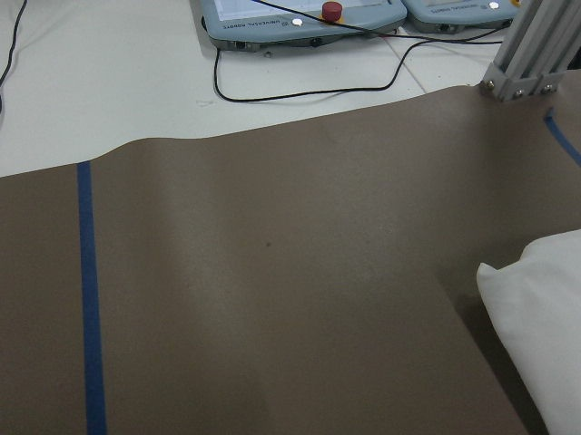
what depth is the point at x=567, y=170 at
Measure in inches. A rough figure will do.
~14 in
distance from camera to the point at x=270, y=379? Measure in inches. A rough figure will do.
~10 in
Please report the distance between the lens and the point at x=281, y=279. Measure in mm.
~283 mm
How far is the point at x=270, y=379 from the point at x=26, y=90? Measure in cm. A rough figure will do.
~52 cm
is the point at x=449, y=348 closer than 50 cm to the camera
yes
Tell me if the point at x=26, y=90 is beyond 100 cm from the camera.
no
